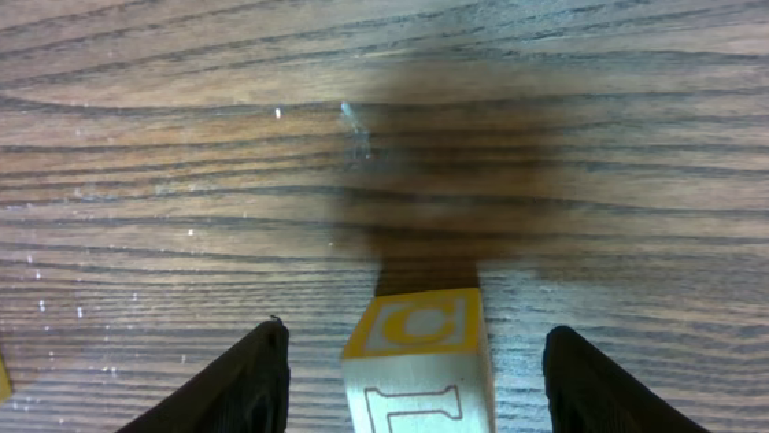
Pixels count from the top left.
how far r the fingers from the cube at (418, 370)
0.6 centimeters
